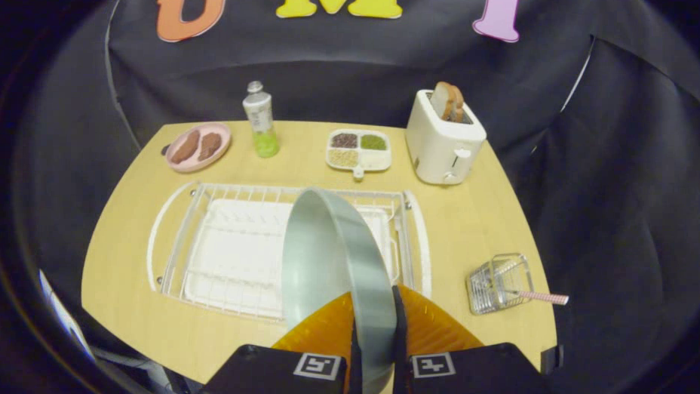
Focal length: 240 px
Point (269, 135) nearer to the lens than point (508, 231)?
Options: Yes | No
No

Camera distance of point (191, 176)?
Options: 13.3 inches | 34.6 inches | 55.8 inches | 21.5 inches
21.5 inches

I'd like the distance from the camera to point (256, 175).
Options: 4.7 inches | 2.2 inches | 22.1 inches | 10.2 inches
22.1 inches

